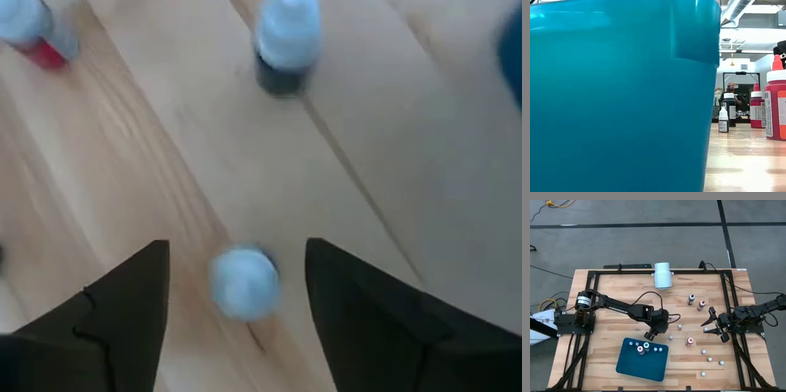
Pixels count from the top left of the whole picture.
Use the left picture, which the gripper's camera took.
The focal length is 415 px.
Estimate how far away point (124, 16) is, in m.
0.154
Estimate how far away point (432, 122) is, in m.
0.136
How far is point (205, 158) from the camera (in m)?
0.144
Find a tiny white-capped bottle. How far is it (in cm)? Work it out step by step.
Location: (242, 281)
Opposite edges: (245, 245), (245, 321)
Size in pixels = 321 - 245 = 76 px
Actual size ~ 1.8 cm
Depth = focal length * actual size / size in pixels = 415 * 1.8 / 76 = 9.8 cm
